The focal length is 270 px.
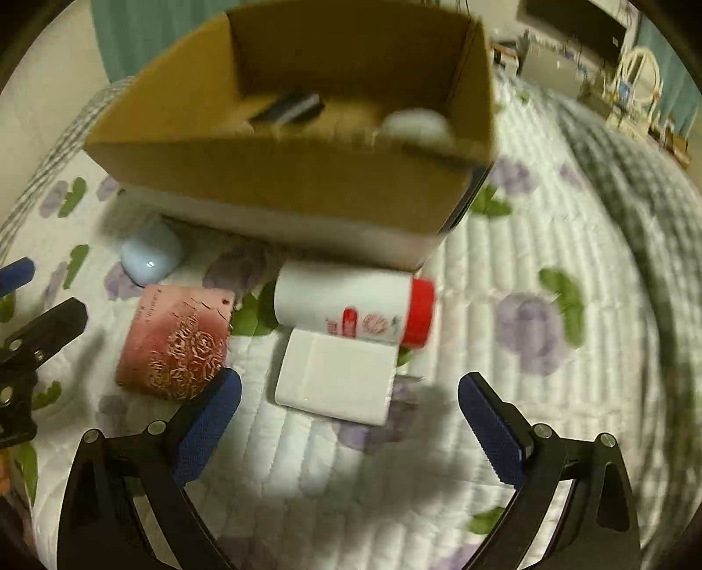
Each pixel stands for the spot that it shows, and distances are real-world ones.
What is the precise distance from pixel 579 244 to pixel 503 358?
104 mm

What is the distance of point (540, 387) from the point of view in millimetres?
109

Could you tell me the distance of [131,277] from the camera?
145 millimetres

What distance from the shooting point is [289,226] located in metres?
0.124

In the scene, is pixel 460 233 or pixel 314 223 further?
pixel 460 233

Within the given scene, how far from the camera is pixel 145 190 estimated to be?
0.119m

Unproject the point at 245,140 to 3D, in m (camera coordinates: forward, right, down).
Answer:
(0.072, -0.034, -0.050)

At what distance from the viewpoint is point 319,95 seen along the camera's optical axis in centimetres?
21.3

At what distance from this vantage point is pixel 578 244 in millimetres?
135

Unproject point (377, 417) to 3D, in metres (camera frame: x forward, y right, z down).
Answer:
(0.114, 0.012, 0.056)

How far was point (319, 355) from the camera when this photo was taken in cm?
12.5

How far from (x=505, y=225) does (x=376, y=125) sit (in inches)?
5.25

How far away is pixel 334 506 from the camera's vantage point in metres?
0.103

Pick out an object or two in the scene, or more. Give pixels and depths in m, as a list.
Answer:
- white flat block [336,377]: 0.121 m
- red cap [420,313]: 0.118 m

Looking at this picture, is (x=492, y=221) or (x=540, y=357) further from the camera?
(x=492, y=221)

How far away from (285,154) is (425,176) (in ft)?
0.145

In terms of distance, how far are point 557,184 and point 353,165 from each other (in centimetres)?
19.2
